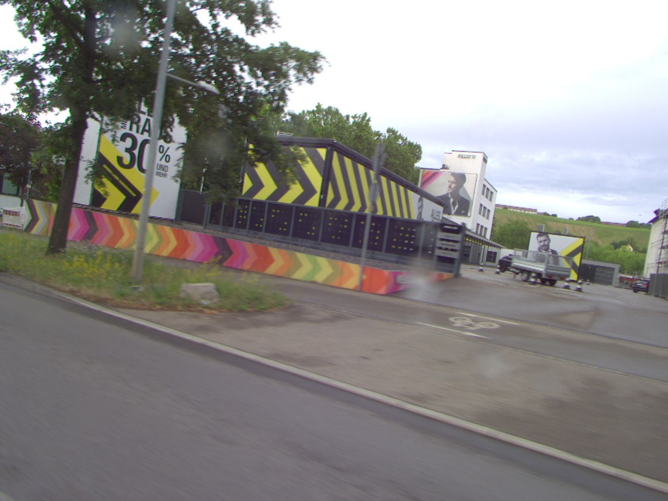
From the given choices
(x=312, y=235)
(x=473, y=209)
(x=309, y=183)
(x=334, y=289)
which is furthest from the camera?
(x=473, y=209)

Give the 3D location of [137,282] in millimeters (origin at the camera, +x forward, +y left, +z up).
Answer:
(10231, 4416, -684)

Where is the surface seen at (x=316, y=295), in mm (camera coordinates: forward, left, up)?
(11381, 428, -1089)

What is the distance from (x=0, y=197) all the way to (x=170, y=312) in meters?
51.8

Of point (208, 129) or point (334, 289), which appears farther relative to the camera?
point (334, 289)

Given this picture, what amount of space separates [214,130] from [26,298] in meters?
5.72

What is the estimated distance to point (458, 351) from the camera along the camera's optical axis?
23.1ft

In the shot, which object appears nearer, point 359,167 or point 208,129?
point 208,129

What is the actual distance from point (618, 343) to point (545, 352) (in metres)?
2.92

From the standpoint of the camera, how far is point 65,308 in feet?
26.2

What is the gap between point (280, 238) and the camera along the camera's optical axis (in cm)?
2238

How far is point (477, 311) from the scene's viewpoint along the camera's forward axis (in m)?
11.4

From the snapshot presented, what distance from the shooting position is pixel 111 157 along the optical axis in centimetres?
2184

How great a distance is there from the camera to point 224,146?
13559 millimetres

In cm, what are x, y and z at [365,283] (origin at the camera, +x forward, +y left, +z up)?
(1299, -93, -94)

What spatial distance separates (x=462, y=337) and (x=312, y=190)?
62.8 ft

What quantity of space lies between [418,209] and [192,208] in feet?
70.5

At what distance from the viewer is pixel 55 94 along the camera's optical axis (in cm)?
1186

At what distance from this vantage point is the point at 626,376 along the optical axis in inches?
252

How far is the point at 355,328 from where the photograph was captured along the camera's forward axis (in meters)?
7.93

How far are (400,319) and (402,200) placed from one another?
1105 inches

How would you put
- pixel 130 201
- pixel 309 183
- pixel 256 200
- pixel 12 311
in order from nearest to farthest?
pixel 12 311
pixel 130 201
pixel 309 183
pixel 256 200
